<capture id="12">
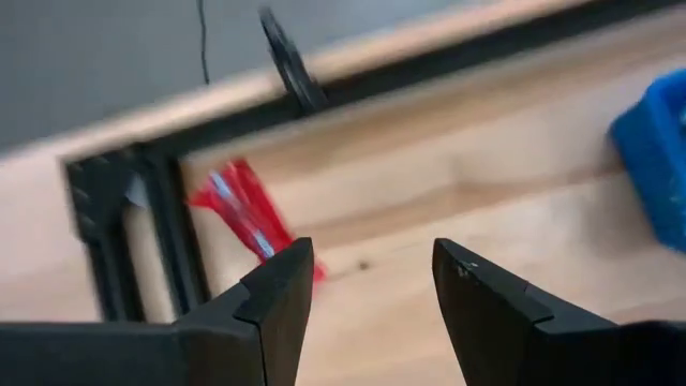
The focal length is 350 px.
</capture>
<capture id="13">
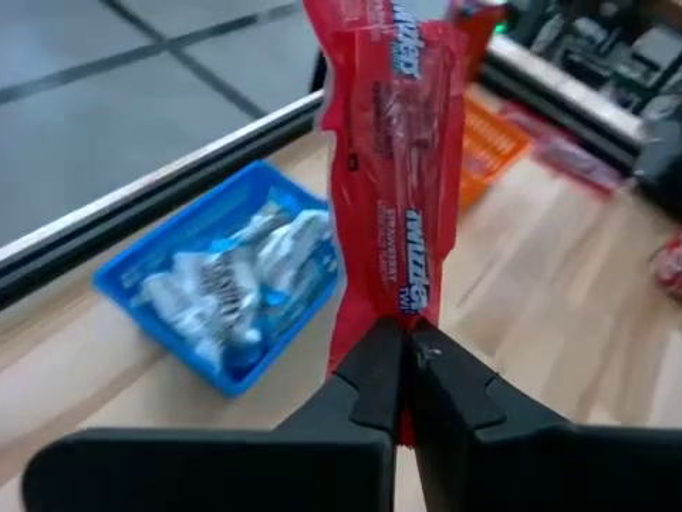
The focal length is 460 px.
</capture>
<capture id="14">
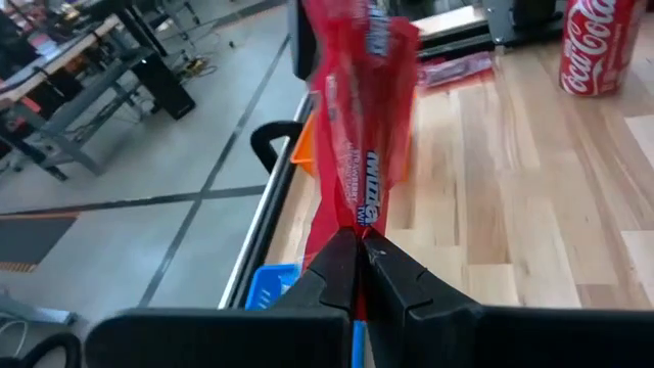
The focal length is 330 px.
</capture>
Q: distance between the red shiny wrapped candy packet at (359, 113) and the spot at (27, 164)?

About 5321 millimeters, straight-line.

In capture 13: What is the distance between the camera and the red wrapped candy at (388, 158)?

104 millimeters, roughly.

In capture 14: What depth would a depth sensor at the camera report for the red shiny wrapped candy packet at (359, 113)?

About 96 millimeters from the camera.

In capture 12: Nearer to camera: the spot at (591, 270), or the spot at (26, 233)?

The spot at (591, 270), by the look of it.

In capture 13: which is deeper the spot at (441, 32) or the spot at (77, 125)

The farther one is the spot at (77, 125).

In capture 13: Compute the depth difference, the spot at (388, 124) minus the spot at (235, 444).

Roughly 69 millimeters farther from the camera.

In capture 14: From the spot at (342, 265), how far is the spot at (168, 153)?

About 2993 millimeters, straight-line.

